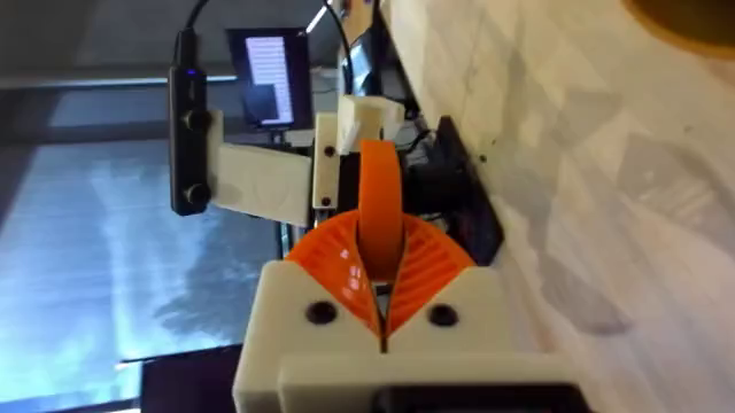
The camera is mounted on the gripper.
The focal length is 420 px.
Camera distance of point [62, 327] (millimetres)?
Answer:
Approx. 2475 mm
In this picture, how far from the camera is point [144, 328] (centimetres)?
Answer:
Approx. 254.2 cm
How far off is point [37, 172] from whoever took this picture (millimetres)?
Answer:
Approx. 2903 mm
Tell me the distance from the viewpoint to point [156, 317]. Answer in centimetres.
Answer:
Approx. 257.9 cm
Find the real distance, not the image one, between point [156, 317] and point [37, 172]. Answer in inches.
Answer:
Approx. 54.6 in
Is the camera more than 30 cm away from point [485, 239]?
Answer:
Yes
